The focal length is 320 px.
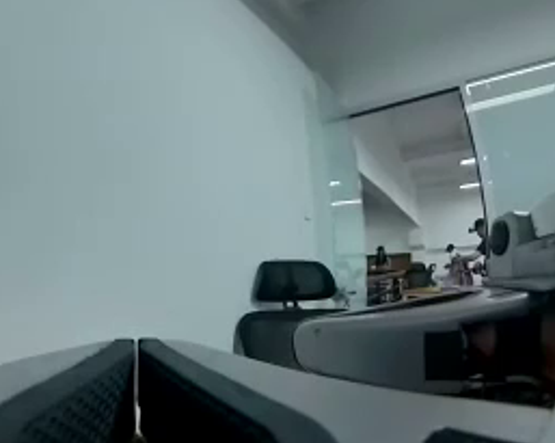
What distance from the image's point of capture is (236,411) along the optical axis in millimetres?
70

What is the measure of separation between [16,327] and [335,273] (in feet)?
6.259

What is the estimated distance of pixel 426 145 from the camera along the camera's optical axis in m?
5.554

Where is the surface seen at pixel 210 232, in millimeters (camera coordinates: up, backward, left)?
(-40, -1137, 227)

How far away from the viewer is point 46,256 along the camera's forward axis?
0.592 m

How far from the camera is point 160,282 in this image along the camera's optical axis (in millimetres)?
909

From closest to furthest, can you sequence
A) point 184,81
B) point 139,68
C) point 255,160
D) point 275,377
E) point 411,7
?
point 275,377
point 139,68
point 184,81
point 255,160
point 411,7

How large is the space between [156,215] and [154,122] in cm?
29.7

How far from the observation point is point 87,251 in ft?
2.270

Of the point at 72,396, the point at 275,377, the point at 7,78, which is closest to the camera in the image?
the point at 72,396

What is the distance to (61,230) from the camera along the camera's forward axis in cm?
63.0

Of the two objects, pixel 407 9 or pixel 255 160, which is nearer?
pixel 255 160

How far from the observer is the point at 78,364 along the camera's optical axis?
79 millimetres

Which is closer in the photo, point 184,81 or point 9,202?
point 9,202

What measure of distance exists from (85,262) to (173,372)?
0.732 metres

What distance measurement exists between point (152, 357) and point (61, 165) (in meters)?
0.728

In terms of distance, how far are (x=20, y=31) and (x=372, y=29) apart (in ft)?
9.864

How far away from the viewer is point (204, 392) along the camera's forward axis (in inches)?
3.09

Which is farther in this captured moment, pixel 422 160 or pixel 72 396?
pixel 422 160

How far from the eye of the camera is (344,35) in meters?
2.914

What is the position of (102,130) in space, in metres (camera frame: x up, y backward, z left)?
(0.242, -0.748, 0.447)

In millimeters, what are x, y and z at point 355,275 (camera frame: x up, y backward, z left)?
(-391, -2556, -573)

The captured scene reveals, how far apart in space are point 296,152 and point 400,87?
1.482m
